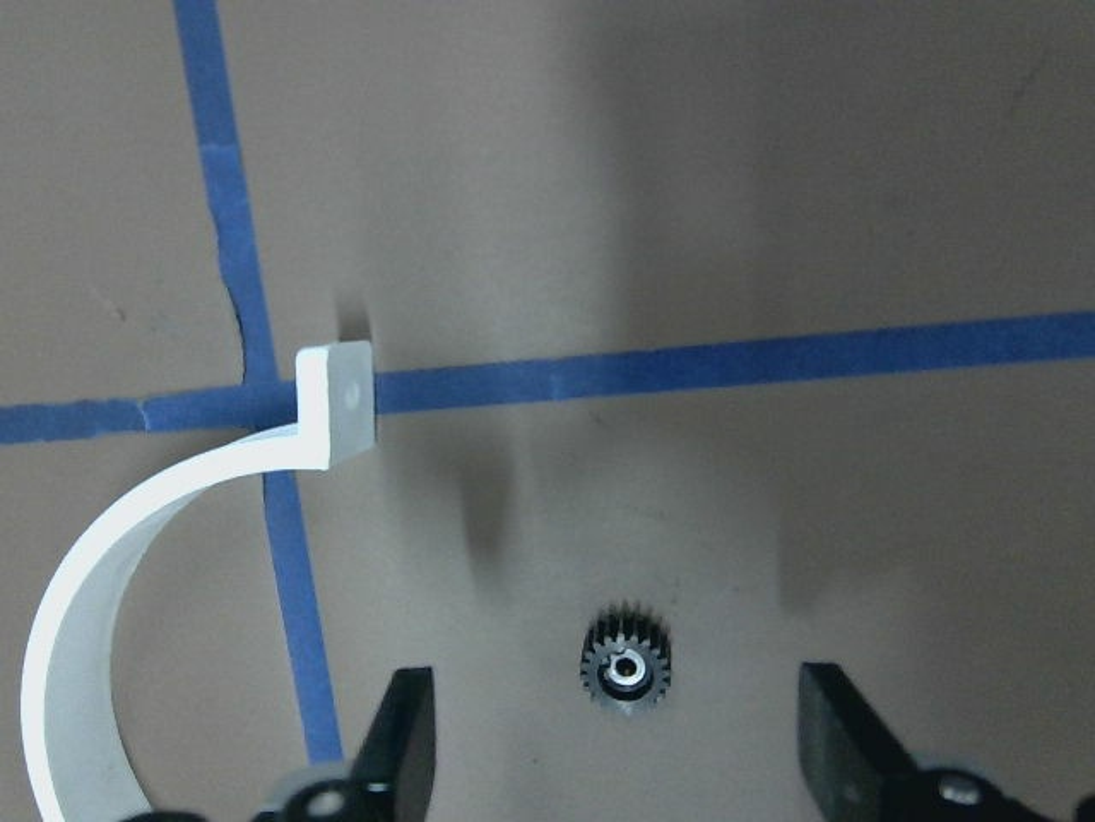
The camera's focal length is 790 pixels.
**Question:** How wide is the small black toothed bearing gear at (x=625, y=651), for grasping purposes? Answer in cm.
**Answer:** 2.1 cm.

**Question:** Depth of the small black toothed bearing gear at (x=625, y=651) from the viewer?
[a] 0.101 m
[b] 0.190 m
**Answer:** [b] 0.190 m

